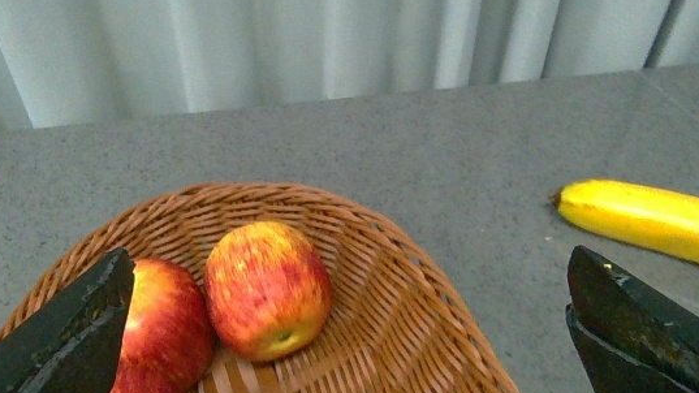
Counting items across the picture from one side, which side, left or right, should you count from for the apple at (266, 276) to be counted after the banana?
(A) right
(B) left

(A)

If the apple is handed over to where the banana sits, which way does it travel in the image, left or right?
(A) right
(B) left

(A)

